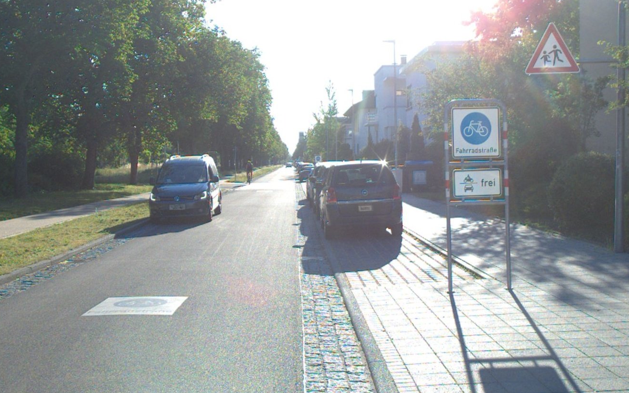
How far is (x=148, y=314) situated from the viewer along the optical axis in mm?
8294

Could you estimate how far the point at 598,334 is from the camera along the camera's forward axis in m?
6.94

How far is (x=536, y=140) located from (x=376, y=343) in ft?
44.3

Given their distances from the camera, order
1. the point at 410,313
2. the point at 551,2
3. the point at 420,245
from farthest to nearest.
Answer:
1. the point at 551,2
2. the point at 420,245
3. the point at 410,313

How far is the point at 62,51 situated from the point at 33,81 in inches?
65.0

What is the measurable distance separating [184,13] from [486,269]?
3578 cm

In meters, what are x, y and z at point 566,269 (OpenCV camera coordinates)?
(3.39, 0.94, 10.50)

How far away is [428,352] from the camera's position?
654 centimetres

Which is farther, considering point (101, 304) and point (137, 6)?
point (137, 6)

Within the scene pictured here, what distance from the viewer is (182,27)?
43800mm

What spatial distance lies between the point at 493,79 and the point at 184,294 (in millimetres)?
16146

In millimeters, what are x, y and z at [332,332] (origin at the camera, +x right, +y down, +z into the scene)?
(172, 1274, 7678)

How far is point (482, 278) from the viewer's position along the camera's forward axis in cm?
1018

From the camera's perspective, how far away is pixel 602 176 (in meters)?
14.8

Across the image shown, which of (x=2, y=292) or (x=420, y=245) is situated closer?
(x=2, y=292)

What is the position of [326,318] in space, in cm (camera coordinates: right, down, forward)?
(13, 125, 831)

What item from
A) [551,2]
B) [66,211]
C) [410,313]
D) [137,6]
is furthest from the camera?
[551,2]

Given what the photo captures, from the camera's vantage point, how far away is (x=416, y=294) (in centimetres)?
944

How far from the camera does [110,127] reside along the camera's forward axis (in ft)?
130

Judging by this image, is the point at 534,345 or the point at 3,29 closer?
the point at 534,345

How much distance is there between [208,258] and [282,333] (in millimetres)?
6307

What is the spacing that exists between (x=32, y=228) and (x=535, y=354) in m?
14.8

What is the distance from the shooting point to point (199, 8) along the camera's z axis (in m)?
43.3
